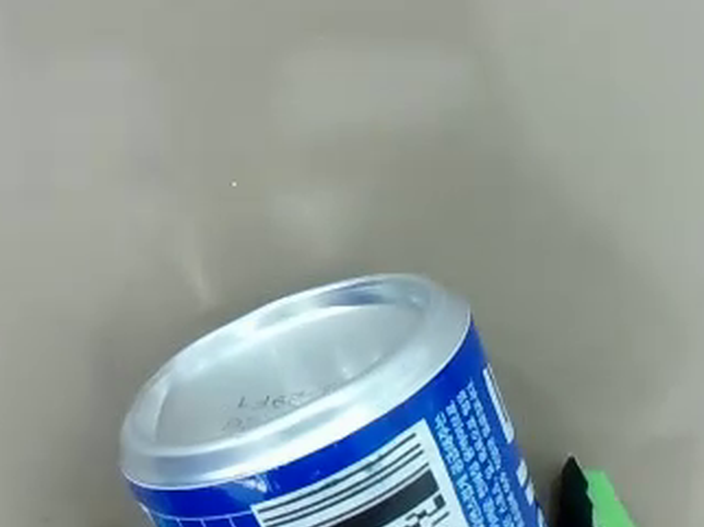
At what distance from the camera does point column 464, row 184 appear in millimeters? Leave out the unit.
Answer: 126
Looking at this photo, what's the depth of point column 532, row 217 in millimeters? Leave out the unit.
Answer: 128
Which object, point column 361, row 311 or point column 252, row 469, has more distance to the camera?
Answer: point column 361, row 311
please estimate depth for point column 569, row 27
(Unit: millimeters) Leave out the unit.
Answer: 122
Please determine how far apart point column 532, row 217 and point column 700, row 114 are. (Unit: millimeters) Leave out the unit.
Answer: 36
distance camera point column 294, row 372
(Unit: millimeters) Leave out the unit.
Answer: 102
